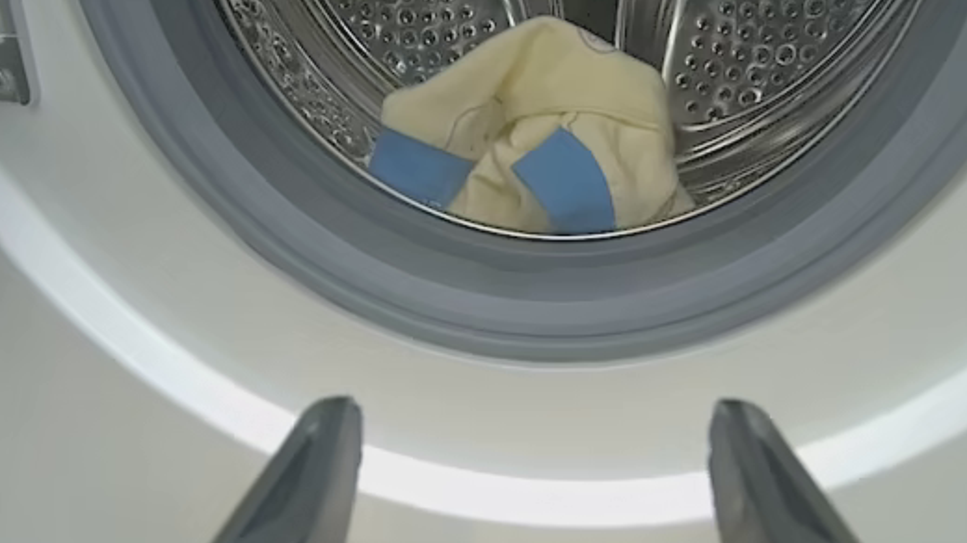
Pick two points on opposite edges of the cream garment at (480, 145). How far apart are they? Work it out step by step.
Real size ≈ 14.6 cm
Endpoints: (371, 169), (666, 105)
Apparent size = √((666 - 371)² + (169 - 105)²) = 302 px
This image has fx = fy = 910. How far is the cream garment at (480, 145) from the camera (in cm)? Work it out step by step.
Distance = focal length × real size / apparent size = 910 × 14.6 / 302 = 44.0 cm
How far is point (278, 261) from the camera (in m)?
0.373
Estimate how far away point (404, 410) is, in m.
0.410
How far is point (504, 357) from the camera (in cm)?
38.9
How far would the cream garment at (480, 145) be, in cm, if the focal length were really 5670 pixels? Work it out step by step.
Distance = focal length × real size / apparent size = 5670 × 14.6 / 302 = 274.1 cm
